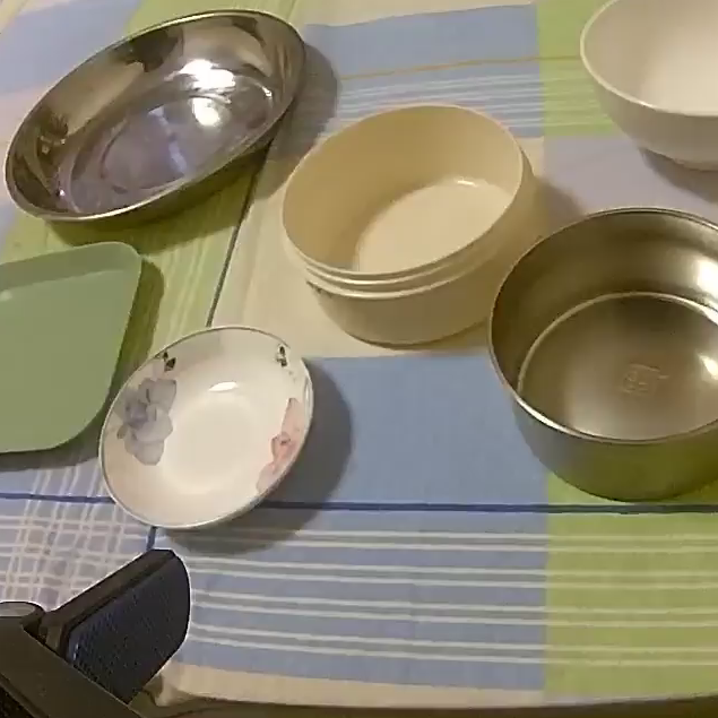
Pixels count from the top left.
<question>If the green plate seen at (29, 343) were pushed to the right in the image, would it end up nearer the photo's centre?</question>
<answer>yes</answer>
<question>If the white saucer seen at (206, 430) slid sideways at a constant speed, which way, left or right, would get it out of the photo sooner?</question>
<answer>left</answer>
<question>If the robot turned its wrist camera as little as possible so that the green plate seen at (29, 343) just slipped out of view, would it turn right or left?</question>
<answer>right</answer>
